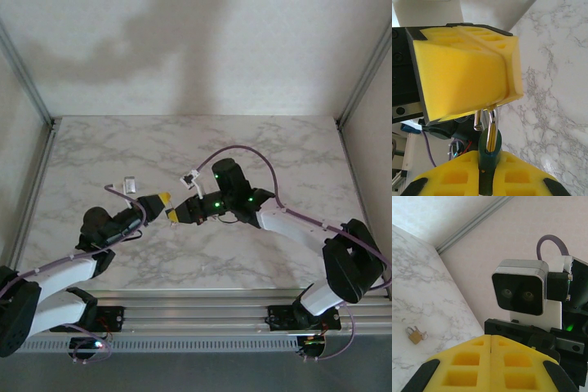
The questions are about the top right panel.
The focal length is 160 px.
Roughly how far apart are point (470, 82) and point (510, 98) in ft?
0.05

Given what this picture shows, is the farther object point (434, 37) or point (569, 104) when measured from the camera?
point (569, 104)

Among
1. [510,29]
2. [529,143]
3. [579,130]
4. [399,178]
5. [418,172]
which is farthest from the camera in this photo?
[399,178]

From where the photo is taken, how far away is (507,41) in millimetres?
71

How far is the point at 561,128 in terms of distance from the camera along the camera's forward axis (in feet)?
0.91

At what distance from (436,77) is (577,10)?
1.324ft

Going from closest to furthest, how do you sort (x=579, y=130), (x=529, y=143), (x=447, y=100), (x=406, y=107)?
(x=447, y=100), (x=406, y=107), (x=579, y=130), (x=529, y=143)

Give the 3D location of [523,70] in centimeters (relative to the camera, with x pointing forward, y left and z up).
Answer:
(40.4, -8.4, 6.8)

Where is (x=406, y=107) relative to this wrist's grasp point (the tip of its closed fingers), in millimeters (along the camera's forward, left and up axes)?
(26, 61, 30)

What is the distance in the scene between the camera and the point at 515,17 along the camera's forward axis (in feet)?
1.91

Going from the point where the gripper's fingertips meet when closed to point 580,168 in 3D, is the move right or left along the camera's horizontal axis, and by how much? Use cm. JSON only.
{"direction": "right", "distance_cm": 13.2}

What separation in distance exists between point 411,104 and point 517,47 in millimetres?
91

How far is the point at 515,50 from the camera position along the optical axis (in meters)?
0.06

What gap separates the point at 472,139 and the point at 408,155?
0.53m

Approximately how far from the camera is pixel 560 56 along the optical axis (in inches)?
13.24

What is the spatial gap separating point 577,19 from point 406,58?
0.36 m

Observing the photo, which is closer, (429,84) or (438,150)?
(429,84)

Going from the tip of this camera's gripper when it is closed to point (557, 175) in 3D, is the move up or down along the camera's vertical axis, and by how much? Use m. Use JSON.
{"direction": "down", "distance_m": 0.084}

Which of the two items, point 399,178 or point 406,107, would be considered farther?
point 399,178

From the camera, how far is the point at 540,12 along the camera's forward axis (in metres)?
0.45

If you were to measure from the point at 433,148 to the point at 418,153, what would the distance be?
0.14 m

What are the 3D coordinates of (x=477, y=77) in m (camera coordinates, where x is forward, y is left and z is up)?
(0.055, 0.004, 0.007)

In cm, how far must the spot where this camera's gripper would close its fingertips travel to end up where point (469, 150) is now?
35.0

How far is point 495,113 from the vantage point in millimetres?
68

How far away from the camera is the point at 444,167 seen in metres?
0.07

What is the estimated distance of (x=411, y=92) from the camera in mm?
119

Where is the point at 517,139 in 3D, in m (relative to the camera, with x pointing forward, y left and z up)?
(0.333, -0.057, -0.087)
